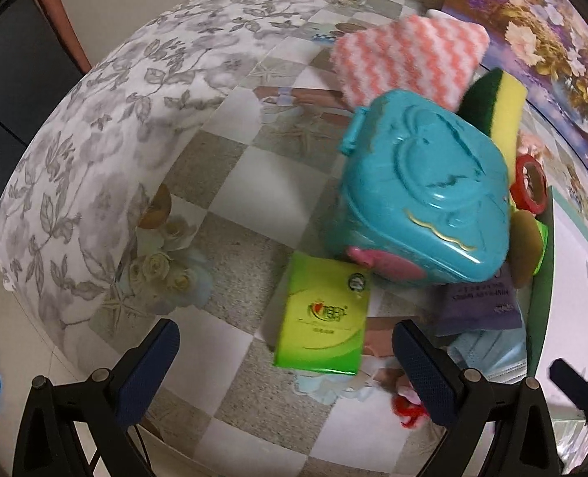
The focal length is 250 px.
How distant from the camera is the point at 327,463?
0.397 feet

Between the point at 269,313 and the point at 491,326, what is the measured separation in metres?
0.149

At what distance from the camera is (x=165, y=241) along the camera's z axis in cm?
16.1

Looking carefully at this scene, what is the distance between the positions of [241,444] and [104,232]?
7.44 inches

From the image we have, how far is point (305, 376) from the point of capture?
0.462 feet

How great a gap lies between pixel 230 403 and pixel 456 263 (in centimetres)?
15.0

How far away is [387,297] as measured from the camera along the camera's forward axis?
0.156 metres

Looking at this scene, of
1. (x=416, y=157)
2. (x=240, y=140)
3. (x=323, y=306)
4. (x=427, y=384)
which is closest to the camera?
(x=427, y=384)

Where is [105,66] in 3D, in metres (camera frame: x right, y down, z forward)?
(-0.273, -0.261, 0.228)

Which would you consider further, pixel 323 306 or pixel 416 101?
pixel 323 306

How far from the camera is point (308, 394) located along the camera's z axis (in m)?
0.137

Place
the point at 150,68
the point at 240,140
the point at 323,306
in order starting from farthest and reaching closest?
the point at 150,68
the point at 240,140
the point at 323,306

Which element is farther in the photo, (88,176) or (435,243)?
(88,176)

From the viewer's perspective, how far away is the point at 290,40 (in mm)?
231

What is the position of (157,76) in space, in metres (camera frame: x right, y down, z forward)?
(-0.150, -0.186, 0.211)

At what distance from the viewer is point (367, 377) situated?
0.461ft

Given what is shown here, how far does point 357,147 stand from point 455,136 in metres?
0.048

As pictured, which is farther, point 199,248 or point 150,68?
point 150,68

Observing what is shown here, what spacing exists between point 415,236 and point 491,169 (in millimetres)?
56

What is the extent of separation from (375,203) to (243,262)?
98 mm

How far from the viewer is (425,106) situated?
9.8cm

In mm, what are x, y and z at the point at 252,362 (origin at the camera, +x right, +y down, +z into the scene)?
(-25, 77, 142)

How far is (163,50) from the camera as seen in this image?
229 mm
